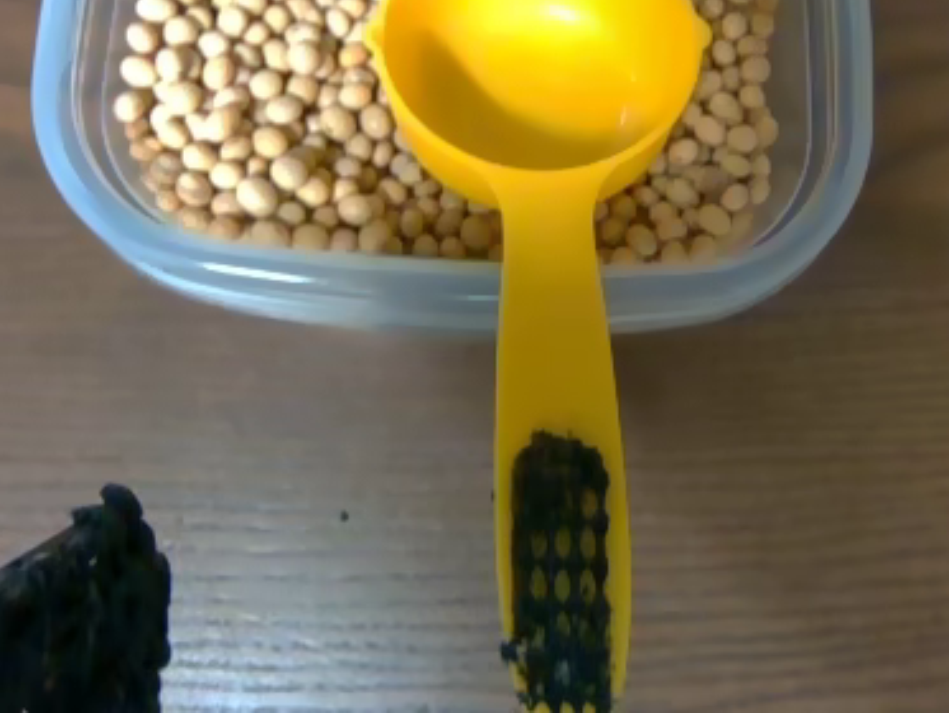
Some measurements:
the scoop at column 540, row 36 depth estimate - 7.4in.
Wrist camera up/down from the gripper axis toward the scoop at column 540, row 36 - Up.
